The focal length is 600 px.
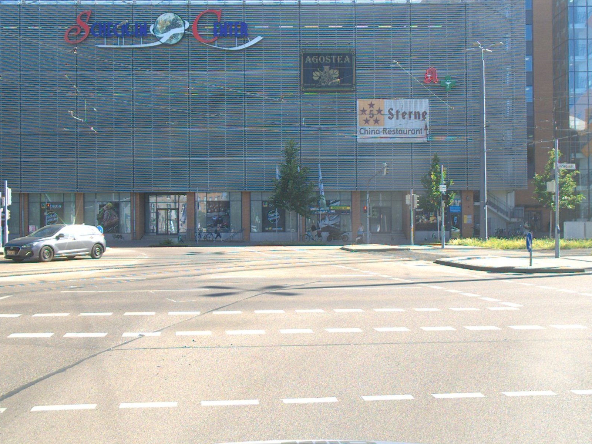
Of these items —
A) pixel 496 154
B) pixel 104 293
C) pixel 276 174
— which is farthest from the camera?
pixel 496 154

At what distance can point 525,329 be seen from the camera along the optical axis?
8.48 meters

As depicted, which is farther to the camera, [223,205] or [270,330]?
[223,205]

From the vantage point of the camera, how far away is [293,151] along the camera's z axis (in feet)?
161

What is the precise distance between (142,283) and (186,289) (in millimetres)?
1867

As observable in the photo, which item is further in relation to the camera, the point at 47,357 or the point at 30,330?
the point at 30,330

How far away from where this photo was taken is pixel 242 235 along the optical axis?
5809cm

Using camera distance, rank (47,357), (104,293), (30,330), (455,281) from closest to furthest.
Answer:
(47,357), (30,330), (104,293), (455,281)

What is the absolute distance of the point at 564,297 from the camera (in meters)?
11.9

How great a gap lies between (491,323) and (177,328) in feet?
15.2

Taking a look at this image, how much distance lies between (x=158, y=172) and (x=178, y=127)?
4584mm

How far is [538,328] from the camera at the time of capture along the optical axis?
8.62m

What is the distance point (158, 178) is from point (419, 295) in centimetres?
4838

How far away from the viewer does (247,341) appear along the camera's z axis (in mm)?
7505

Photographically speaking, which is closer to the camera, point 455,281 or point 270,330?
point 270,330

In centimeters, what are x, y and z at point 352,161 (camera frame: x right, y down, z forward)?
(541, -554, 5766)

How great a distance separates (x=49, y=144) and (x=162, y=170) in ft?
37.0

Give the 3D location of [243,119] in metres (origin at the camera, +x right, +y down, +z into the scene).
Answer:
(-5.10, -9.42, 57.74)

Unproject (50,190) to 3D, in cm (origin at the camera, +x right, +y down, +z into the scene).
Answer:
(-2361, -285, 5737)

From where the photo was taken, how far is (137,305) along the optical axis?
415 inches

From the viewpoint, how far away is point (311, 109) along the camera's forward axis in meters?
57.9

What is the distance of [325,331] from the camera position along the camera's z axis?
8.19 meters

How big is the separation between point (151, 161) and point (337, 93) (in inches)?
747
